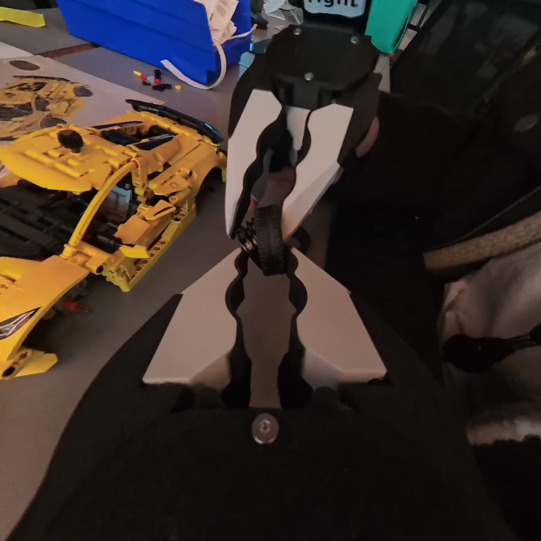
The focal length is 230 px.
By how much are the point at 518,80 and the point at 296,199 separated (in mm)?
202

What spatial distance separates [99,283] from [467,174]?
1.094 ft

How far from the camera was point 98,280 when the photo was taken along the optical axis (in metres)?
0.179

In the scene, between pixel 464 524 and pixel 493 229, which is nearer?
pixel 464 524

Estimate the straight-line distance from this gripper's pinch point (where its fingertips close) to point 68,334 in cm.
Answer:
15.0

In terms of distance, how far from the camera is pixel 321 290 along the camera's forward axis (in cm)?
9.7

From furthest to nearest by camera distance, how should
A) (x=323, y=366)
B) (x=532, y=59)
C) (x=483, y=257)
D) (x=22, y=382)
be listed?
(x=483, y=257)
(x=532, y=59)
(x=22, y=382)
(x=323, y=366)

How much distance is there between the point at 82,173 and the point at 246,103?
0.117 metres

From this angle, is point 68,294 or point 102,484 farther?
point 68,294

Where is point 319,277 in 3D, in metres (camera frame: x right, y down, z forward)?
(0.023, 0.003, 0.105)

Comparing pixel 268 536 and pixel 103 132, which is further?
pixel 103 132

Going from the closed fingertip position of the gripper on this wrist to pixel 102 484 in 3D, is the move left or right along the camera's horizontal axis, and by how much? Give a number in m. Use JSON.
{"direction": "left", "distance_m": 0.031}

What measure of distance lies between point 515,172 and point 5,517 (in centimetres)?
38.2

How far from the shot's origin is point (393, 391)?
6.1 cm

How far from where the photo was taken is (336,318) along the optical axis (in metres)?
0.083

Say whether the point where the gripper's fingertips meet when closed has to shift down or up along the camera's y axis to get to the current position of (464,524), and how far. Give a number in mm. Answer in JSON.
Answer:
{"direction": "down", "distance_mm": 57}

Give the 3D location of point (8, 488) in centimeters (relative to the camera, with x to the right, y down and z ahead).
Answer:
(-13.0, 10.9, 11.3)

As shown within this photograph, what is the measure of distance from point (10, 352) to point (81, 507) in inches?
4.77

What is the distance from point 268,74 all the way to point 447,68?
117.3cm

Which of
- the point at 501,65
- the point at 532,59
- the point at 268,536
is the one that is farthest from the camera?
the point at 501,65

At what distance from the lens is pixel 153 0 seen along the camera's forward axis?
34.5cm

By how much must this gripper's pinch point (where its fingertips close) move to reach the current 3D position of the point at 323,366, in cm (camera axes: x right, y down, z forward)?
(1.6, 4.3, -8.6)

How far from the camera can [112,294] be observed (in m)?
0.176

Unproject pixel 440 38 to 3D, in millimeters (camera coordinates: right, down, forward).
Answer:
(665, -907, 889)

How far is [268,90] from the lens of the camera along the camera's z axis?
0.500ft

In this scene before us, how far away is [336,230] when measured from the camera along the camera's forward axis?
0.254 m

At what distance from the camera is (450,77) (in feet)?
2.827
